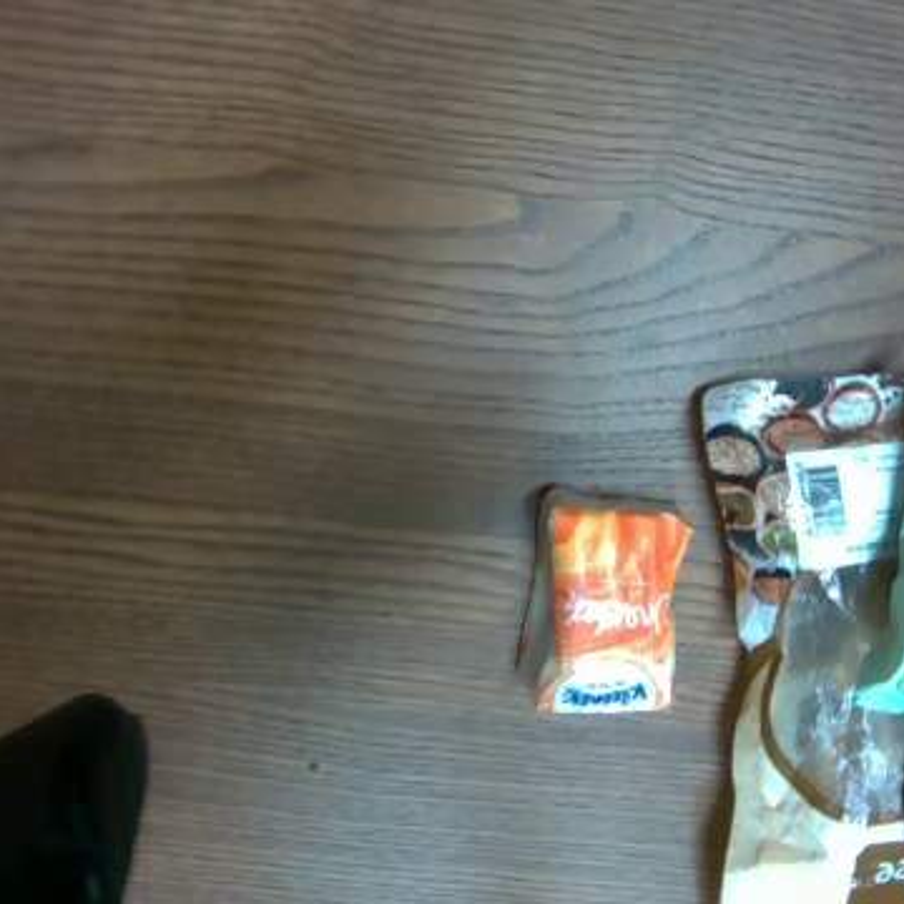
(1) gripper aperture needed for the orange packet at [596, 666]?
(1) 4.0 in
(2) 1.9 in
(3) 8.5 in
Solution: 2
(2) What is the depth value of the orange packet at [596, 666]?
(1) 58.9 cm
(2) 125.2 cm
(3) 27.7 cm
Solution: 3
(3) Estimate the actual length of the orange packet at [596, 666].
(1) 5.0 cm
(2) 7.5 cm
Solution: 2
